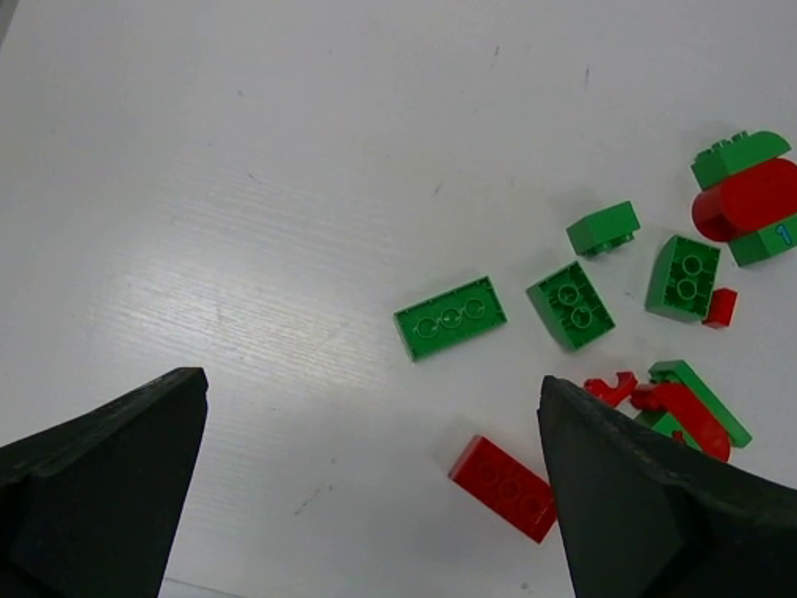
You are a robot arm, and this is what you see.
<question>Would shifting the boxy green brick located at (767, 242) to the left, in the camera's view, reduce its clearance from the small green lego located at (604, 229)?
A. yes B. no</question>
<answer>A</answer>
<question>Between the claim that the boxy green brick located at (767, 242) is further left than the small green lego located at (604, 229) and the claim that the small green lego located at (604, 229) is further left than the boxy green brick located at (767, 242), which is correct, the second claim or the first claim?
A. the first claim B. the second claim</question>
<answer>B</answer>
